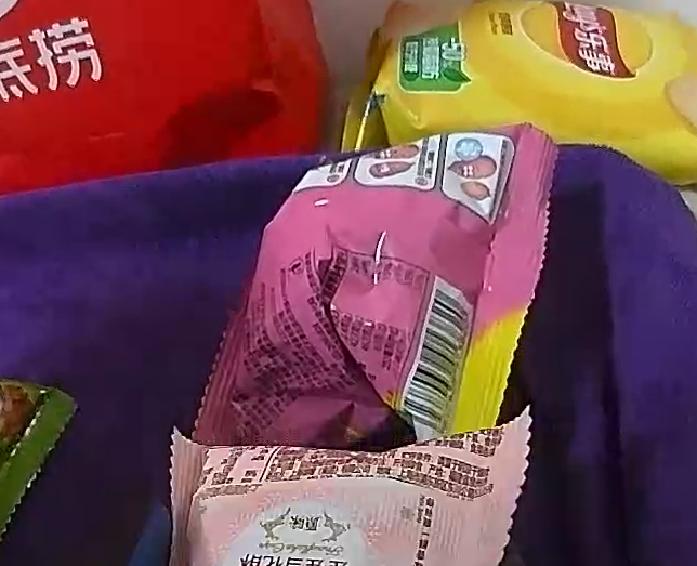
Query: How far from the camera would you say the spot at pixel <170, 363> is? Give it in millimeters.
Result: 221 millimetres
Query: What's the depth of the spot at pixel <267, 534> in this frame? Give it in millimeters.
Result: 103 millimetres
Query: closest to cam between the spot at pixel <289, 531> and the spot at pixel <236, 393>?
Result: the spot at pixel <289, 531>
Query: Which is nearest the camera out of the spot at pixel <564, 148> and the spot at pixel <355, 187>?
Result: the spot at pixel <355, 187>
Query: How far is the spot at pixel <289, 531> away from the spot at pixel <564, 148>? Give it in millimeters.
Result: 176 millimetres
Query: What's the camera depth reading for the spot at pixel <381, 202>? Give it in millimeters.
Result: 164 millimetres
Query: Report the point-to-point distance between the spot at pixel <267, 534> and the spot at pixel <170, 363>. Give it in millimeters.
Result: 128 millimetres
